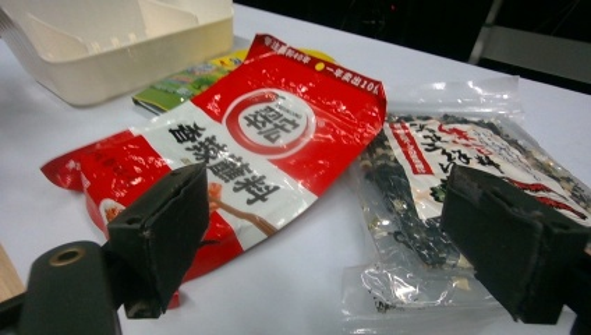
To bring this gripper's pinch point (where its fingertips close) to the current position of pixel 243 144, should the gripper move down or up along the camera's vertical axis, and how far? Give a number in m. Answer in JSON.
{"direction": "up", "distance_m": 0.024}

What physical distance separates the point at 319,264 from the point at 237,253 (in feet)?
0.158

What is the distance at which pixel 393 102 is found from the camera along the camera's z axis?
1.009ft

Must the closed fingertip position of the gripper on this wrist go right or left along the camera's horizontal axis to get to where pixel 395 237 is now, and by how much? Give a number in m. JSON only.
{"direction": "right", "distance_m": 0.044}

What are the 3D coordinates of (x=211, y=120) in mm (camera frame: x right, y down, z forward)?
(-71, -39, 256)

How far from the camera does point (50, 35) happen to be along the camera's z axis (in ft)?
1.030

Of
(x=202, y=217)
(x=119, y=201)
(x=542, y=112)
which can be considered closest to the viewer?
(x=202, y=217)

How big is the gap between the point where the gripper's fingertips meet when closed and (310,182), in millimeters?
93

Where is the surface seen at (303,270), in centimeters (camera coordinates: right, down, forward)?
(0.5, 5.9, 17.3)

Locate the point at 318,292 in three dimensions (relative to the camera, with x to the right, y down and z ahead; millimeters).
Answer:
(13, 68, 163)

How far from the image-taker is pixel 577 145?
27.3cm

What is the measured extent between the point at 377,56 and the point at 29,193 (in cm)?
41.3

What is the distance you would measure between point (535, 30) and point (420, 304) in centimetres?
178.0

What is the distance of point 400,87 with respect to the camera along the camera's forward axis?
0.343 metres

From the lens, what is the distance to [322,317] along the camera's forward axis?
0.502ft

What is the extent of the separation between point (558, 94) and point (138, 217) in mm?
458

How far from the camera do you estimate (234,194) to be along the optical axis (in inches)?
7.73

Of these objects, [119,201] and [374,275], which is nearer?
[374,275]

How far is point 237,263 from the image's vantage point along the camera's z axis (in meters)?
0.176

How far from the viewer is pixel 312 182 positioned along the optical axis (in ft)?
0.673

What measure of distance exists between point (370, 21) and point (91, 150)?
73.42 inches

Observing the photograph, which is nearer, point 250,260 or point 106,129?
point 250,260

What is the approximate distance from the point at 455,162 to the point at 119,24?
0.439m

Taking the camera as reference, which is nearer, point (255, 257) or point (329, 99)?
point (255, 257)

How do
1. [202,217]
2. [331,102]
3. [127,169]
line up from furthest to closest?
[331,102]
[127,169]
[202,217]

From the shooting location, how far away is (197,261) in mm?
164

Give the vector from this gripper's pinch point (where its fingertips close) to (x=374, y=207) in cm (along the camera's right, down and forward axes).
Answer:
(3.7, 1.7, 6.3)
